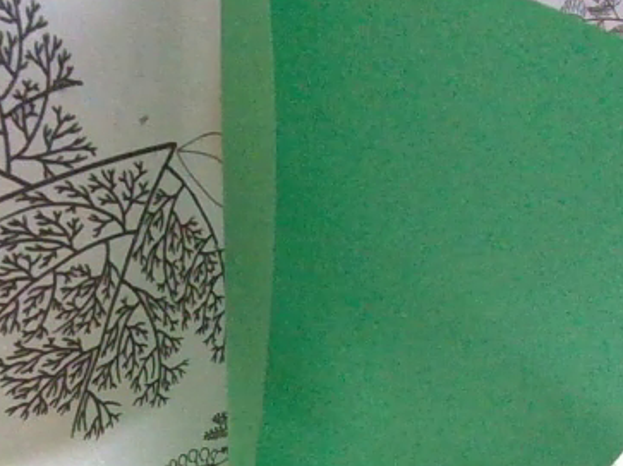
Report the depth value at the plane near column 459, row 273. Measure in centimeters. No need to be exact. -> about 11 centimeters
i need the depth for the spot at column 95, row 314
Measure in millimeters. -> about 99 millimeters
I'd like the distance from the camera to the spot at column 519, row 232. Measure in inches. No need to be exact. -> about 4 inches
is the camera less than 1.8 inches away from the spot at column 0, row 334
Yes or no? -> no
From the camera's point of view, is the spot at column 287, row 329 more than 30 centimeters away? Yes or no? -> no
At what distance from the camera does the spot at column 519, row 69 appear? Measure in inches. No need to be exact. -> about 4 inches
